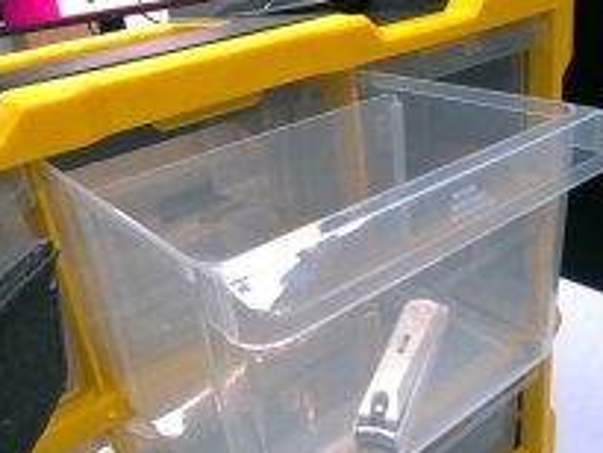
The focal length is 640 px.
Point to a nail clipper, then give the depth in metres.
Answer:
(398, 369), 0.166 metres

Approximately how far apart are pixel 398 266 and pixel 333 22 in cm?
12.8

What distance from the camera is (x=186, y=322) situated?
13.3 cm

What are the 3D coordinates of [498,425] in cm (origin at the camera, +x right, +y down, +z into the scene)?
(12.0, 12.1, 39.3)

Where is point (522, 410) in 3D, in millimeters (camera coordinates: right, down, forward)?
(139, 116, 406)

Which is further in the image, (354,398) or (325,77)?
(325,77)

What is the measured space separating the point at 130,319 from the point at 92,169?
5.3 centimetres

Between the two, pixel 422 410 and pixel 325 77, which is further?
pixel 325 77

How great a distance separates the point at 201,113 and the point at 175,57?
0.070 ft

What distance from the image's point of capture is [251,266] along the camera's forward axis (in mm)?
111

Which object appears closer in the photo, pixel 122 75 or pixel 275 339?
pixel 275 339

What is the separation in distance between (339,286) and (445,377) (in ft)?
0.246

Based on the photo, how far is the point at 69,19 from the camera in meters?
1.631

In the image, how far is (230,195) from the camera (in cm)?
20.5

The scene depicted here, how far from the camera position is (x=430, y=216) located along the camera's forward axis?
13.1 cm

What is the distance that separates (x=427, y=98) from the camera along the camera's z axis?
0.213 meters

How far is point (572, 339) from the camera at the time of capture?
553mm

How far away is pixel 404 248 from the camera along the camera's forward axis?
12.7 centimetres
